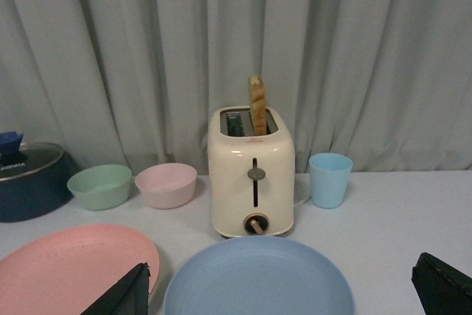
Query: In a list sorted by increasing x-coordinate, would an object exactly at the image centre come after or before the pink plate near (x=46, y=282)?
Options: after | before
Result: after
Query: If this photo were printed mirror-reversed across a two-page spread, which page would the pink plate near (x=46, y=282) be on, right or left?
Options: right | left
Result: right
